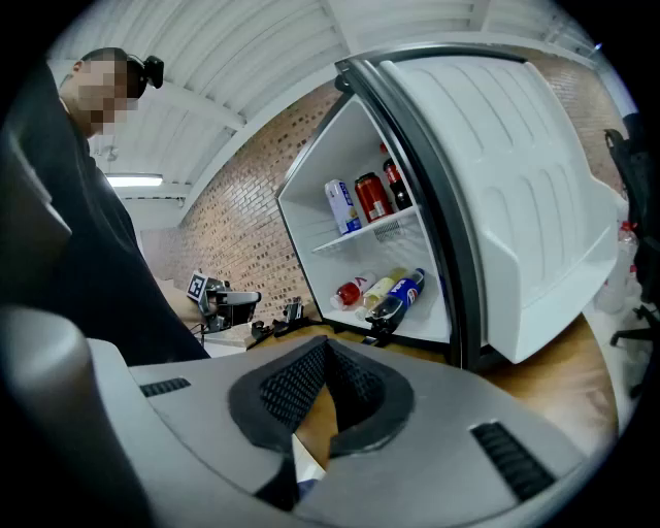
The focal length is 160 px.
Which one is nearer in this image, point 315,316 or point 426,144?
point 426,144

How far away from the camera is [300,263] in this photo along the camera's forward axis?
0.50 metres

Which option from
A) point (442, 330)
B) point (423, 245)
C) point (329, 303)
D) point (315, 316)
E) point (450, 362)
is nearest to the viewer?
point (450, 362)

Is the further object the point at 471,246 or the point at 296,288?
the point at 296,288

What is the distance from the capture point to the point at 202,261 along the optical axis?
193.4cm

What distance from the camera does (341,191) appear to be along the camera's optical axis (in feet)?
1.19

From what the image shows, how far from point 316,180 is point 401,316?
434mm

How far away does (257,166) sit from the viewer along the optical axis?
4.256 ft

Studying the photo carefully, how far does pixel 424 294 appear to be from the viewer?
35.9 cm

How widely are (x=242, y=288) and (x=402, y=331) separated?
74.50 inches

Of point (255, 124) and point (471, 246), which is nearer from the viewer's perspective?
point (471, 246)

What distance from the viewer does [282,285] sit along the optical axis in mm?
1493

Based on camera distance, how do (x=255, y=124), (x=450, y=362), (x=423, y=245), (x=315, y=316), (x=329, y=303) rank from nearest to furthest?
(x=450, y=362)
(x=423, y=245)
(x=329, y=303)
(x=315, y=316)
(x=255, y=124)

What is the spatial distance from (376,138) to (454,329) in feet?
1.36

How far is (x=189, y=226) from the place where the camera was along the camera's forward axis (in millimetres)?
1918

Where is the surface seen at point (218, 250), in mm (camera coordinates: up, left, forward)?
(138, 1437, 1738)

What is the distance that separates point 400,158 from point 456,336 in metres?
0.24

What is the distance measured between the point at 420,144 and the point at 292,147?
4.586 ft

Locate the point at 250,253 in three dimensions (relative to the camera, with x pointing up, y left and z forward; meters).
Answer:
(0.082, 0.854, 1.546)

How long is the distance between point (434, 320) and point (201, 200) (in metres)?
2.59

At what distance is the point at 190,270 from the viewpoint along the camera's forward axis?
217.3 centimetres

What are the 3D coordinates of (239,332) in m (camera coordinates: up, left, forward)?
(-1.080, 1.366, 2.031)

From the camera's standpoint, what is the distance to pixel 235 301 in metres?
0.33
